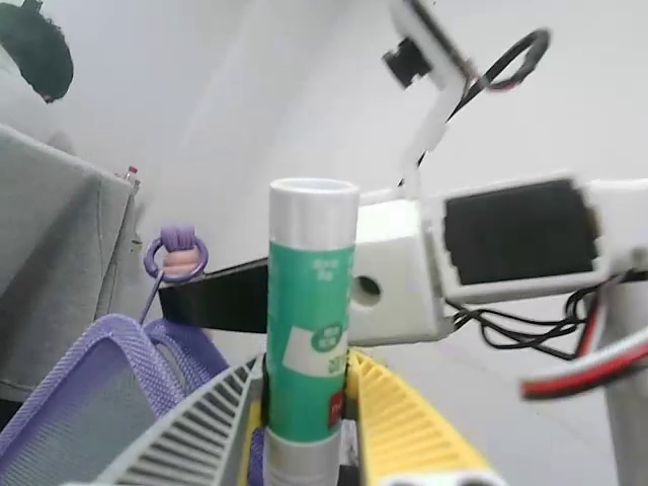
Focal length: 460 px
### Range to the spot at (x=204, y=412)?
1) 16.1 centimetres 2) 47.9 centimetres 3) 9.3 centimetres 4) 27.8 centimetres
3)

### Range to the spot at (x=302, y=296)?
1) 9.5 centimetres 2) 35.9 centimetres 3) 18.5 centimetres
1)

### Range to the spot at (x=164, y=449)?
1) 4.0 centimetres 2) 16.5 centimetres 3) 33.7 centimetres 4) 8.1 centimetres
4)

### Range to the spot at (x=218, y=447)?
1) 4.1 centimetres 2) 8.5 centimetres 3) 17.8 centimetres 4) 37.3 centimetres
2)

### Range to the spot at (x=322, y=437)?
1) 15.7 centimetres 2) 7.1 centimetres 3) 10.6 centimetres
3)

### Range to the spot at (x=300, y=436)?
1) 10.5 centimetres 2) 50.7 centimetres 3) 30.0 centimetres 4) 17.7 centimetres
1)

